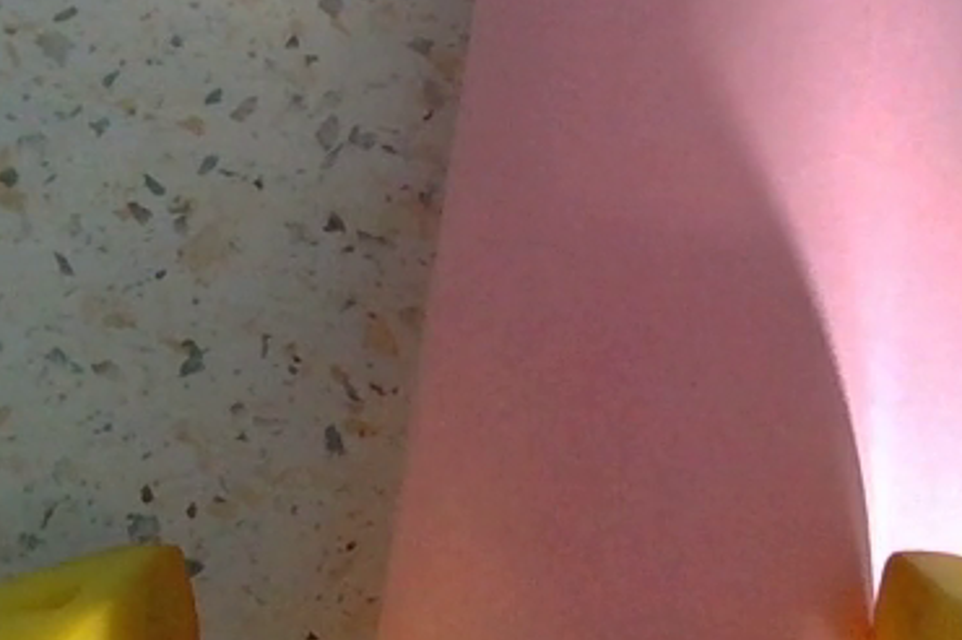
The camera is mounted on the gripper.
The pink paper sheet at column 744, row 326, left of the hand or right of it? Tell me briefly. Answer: The pink paper sheet? right.
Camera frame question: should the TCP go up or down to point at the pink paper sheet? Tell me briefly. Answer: Go up to aim at the pink paper sheet.
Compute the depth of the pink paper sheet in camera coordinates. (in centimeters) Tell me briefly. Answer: I'd say 9.9 cm.
